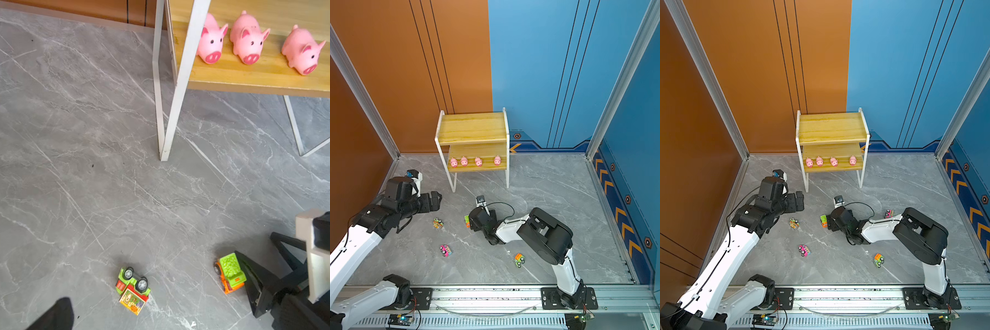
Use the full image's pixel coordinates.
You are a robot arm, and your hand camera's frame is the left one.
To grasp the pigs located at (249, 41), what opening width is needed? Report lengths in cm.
roughly 3.9 cm
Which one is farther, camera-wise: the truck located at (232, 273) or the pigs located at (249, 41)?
the truck
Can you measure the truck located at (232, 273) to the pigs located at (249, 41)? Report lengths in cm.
roughly 26.9 cm
